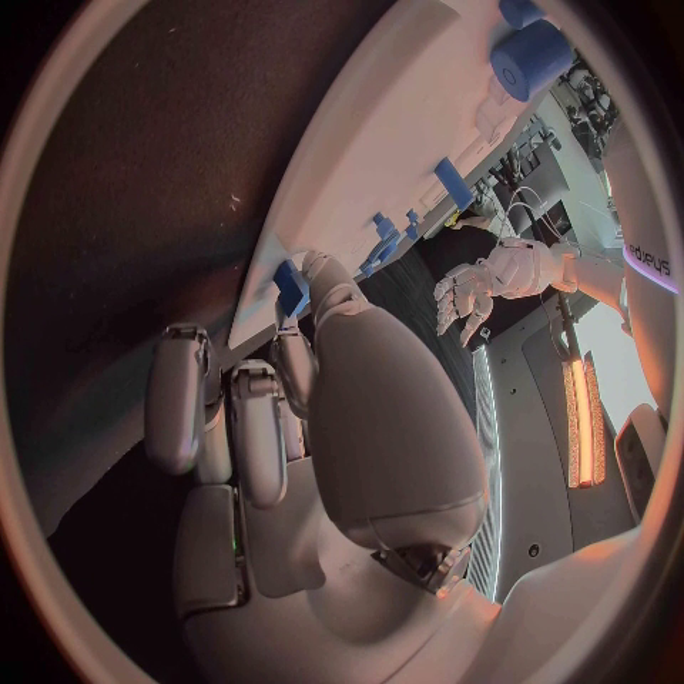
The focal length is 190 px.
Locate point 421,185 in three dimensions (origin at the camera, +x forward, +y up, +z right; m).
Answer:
(0.146, 0.115, 0.078)

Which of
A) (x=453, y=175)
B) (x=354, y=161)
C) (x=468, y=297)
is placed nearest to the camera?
(x=354, y=161)

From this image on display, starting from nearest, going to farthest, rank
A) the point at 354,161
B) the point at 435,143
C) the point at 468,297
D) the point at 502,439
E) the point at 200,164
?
the point at 200,164 < the point at 354,161 < the point at 435,143 < the point at 468,297 < the point at 502,439

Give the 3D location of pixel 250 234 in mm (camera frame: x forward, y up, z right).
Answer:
(86, 44, -44)

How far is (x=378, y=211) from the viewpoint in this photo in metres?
0.126

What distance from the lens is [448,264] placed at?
2227 millimetres

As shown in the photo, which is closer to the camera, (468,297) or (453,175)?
(453,175)

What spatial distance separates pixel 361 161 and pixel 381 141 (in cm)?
1.1

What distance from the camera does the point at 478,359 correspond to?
2.382m

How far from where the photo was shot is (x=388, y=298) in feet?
4.508

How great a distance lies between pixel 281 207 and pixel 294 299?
4.9cm

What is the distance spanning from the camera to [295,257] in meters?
0.122

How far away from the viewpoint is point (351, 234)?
0.127m

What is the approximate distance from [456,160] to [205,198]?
268 millimetres

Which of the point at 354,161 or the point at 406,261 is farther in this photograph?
the point at 406,261

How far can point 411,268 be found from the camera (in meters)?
1.968

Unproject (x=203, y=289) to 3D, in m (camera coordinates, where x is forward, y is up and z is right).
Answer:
(0.087, 0.022, -0.071)

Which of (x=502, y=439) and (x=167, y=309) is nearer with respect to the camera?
(x=167, y=309)

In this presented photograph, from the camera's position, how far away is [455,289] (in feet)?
1.228

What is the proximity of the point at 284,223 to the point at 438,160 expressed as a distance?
4.98 inches

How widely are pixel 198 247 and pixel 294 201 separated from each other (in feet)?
0.146

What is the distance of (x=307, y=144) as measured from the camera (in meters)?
0.061
